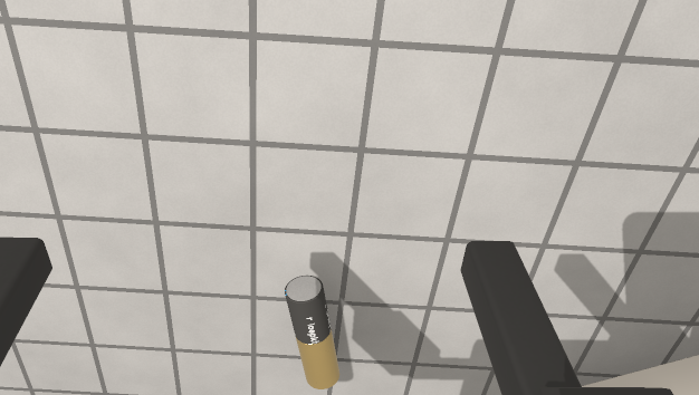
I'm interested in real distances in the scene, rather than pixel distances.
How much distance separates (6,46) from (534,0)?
18.8cm

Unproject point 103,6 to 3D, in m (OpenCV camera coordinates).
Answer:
(-0.086, -0.067, 0.193)

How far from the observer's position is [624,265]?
0.27 meters

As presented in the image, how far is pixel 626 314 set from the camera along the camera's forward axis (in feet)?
0.95

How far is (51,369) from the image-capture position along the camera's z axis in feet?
1.00

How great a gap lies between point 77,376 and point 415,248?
0.680ft

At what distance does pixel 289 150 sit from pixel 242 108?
2.5 cm

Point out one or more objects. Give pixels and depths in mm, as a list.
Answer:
- battery (313, 330): 264 mm

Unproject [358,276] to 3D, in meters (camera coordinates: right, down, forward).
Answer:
(0.004, 0.038, 0.270)

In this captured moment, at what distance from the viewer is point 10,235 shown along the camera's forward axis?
0.25 meters

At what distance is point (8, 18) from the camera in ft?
0.64

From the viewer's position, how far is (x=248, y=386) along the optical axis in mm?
317

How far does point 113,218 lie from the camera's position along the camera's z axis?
0.24m

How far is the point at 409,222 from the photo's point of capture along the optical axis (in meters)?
0.25
